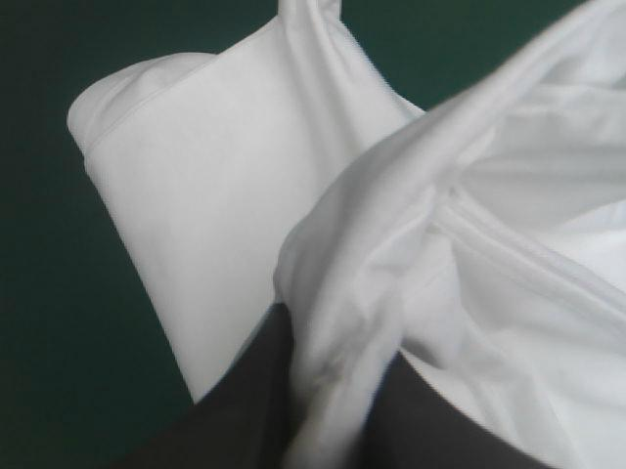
estimated depth of the point at (x=166, y=388)	24.8 cm
the point at (x=378, y=367) or the point at (x=475, y=18) in front	the point at (x=378, y=367)
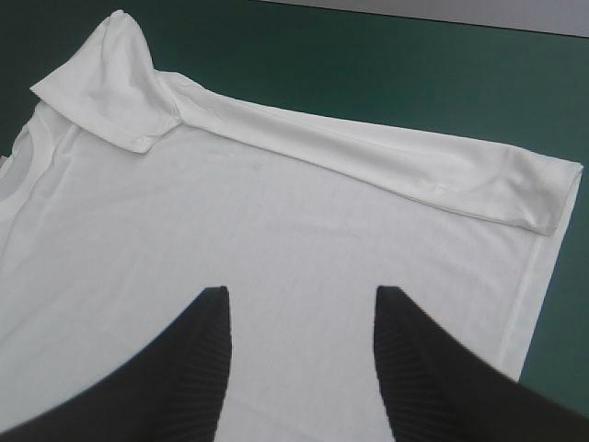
estimated depth of the point at (x=524, y=82)	45.5 cm
the point at (x=32, y=80) or the point at (x=360, y=109) in front	the point at (x=360, y=109)
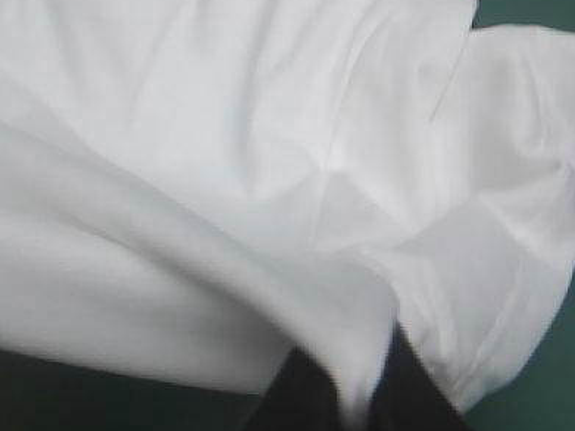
estimated depth of the point at (x=18, y=412)	29.1 cm
the point at (x=330, y=336) or the point at (x=144, y=399) in front	the point at (x=330, y=336)
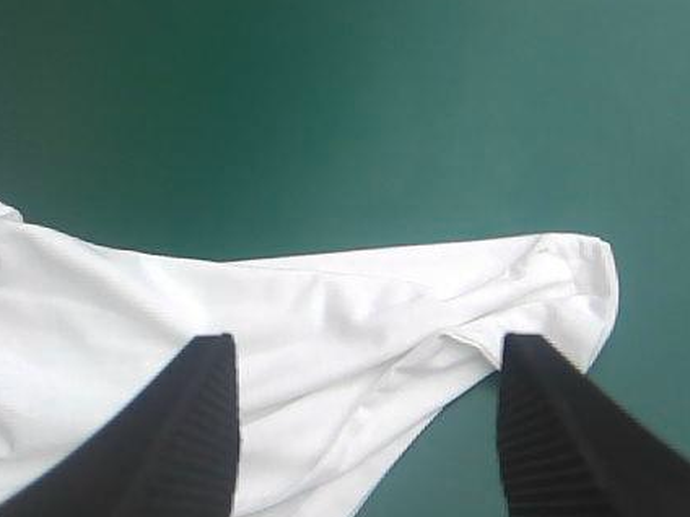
estimated depth of the point at (x=303, y=176)	49.6 cm
